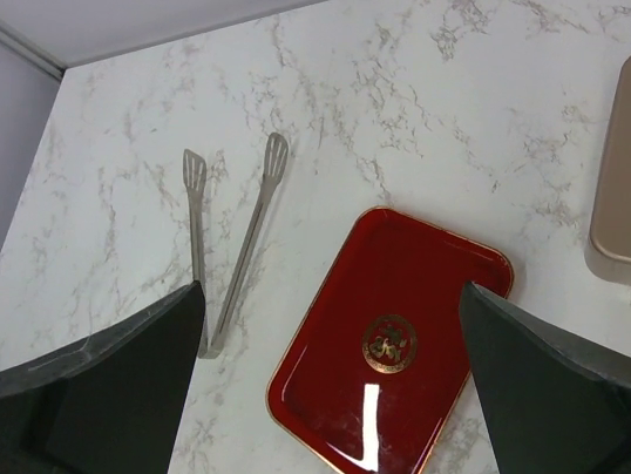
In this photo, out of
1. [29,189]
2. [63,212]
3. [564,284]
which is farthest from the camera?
[29,189]

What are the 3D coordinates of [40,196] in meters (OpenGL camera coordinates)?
(-0.466, 0.069, -0.791)

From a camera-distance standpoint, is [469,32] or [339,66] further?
[339,66]

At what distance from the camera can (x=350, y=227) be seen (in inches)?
19.72

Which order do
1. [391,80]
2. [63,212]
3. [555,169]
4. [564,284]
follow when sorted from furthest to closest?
1. [63,212]
2. [391,80]
3. [555,169]
4. [564,284]

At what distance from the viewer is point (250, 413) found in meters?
0.484

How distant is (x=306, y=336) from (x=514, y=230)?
228 millimetres

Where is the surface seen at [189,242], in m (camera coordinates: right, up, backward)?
(-0.163, -0.007, -0.602)

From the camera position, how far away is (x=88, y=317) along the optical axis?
25.28 inches

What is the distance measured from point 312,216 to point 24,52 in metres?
0.724

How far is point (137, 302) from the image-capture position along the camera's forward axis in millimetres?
610

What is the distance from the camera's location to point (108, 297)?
0.636 meters

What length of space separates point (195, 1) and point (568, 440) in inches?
30.42

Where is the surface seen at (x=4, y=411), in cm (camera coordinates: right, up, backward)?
(-4.2, -2.3, -6.3)

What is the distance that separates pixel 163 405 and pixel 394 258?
0.366 meters

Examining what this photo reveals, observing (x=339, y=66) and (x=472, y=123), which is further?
(x=339, y=66)

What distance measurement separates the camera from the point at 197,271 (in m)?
0.576

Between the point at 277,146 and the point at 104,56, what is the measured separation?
48.9cm

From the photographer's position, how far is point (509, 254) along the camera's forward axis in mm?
416

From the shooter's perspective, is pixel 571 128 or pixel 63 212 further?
pixel 63 212

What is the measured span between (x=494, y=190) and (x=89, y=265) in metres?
0.561

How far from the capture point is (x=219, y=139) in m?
0.639

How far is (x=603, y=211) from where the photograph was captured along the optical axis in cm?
32.7
